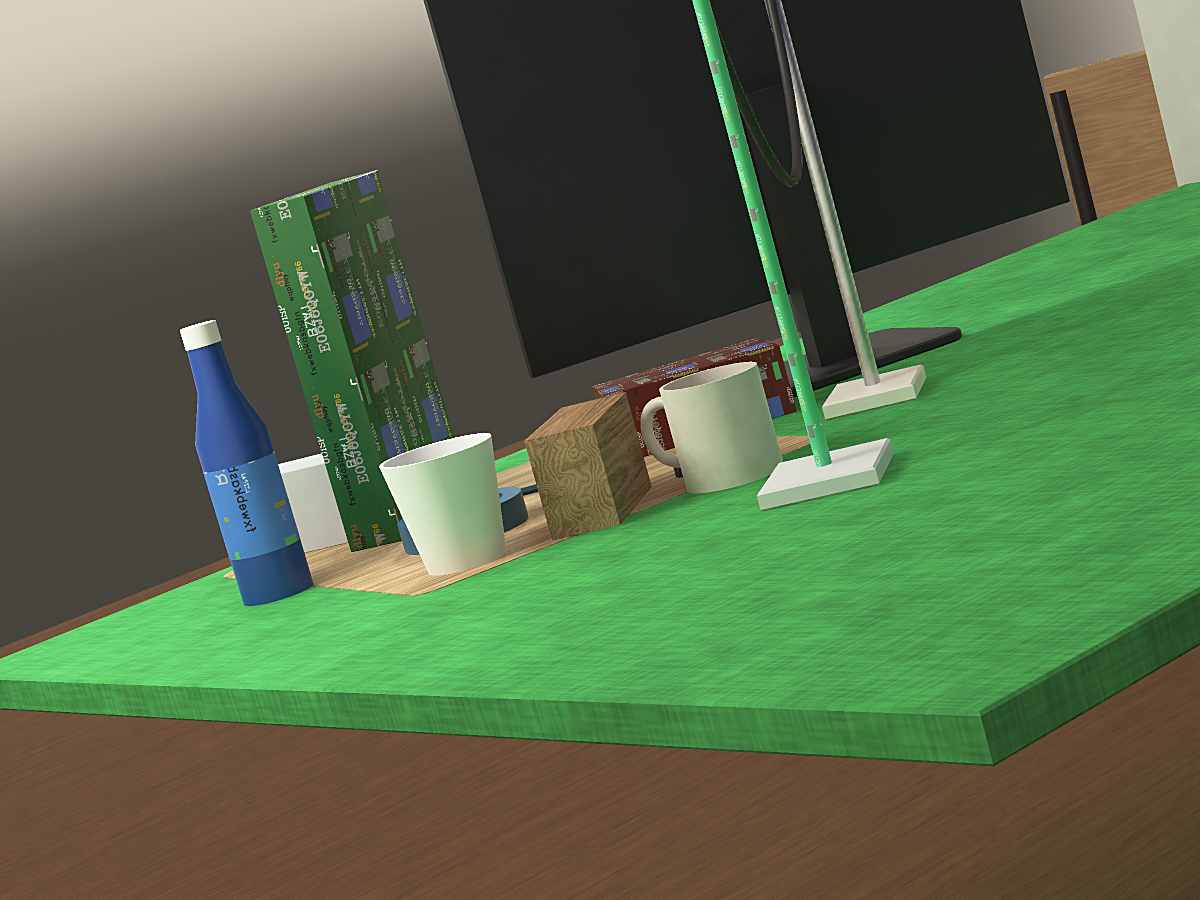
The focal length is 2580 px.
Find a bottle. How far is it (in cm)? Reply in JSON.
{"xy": [243, 478], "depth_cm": 208.1}
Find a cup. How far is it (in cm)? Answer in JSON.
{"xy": [450, 502], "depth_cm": 198.6}
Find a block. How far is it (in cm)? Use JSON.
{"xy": [588, 466], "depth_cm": 200.7}
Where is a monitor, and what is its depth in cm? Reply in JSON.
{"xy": [659, 179], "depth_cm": 242.9}
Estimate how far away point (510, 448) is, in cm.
779.0
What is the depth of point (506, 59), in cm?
236.4
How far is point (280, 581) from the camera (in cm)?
209.6
